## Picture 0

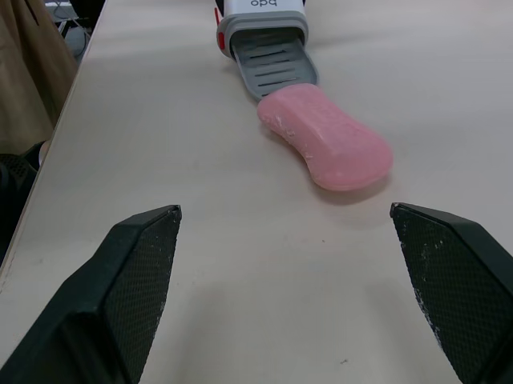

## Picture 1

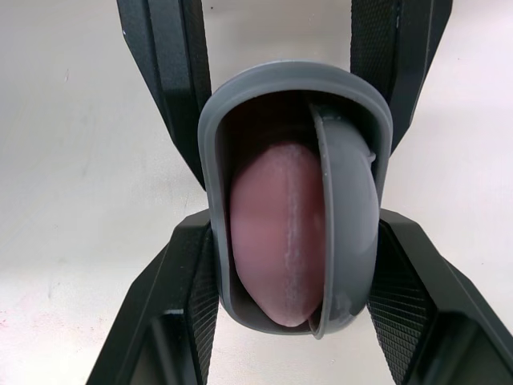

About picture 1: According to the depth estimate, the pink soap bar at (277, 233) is 60 mm from the camera.
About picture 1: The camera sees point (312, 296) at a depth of 64 mm.
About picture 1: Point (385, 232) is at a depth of 70 mm.
